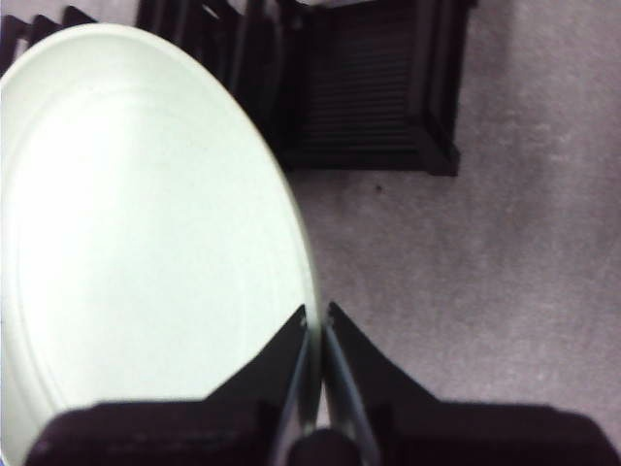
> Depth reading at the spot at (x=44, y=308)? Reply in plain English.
Depth: 205 mm.
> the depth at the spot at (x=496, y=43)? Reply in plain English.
Approximately 263 mm.
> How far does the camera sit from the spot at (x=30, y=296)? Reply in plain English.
Approximately 207 mm.
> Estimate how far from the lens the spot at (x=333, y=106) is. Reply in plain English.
It's roughly 303 mm from the lens.
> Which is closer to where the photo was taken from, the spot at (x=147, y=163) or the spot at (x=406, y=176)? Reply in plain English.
The closer one is the spot at (x=147, y=163).
